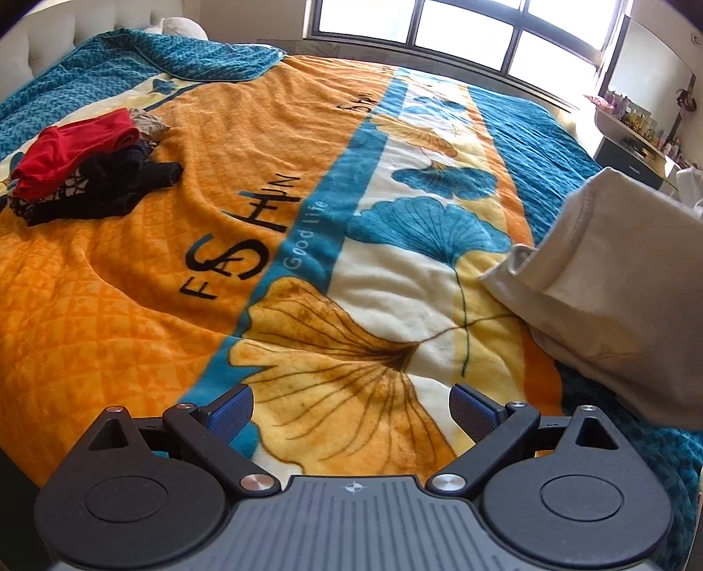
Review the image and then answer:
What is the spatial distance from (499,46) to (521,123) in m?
1.178

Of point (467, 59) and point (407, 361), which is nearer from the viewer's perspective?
point (407, 361)

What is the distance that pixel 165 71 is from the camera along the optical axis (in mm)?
790

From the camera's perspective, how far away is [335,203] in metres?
0.380

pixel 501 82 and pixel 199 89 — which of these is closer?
pixel 199 89

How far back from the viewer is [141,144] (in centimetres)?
36.7

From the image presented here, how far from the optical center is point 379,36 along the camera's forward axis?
60.46 inches

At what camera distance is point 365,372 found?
24.4cm

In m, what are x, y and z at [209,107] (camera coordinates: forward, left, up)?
(0.644, 0.364, 0.504)

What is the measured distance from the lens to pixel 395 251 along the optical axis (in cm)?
33.5

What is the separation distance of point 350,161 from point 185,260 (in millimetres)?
293

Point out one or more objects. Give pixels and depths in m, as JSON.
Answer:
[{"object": "bed", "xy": [132, 308], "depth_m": 0.236}]

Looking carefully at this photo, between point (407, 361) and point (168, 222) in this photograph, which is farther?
point (168, 222)

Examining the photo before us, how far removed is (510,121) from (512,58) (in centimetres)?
119.1

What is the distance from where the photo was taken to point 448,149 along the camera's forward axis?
552 mm

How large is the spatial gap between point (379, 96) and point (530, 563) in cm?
99.1

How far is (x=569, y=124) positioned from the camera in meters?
1.508

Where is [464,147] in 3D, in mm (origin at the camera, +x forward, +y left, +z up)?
(575, -220, 325)
